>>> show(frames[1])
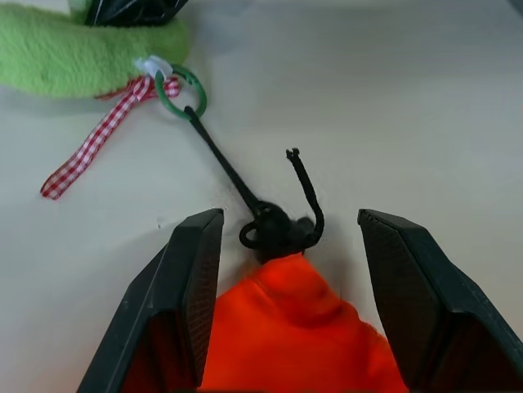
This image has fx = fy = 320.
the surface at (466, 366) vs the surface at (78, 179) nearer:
the surface at (466, 366)
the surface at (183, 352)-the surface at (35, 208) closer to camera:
the surface at (183, 352)
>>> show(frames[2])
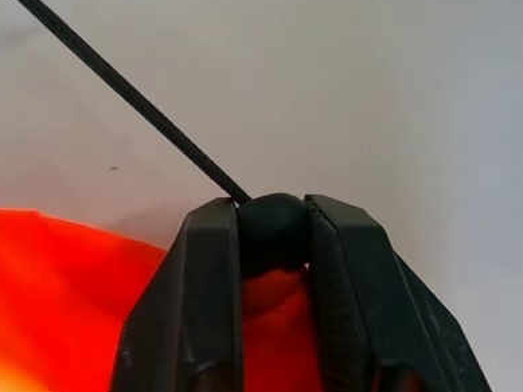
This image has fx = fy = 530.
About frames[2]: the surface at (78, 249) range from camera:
4.0 in
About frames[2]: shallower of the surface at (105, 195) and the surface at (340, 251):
the surface at (340, 251)
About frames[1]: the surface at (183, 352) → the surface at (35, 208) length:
3.1 in
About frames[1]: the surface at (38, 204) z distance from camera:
4.2 in
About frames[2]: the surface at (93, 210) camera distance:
4.7 in
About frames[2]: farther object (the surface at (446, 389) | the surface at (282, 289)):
the surface at (282, 289)
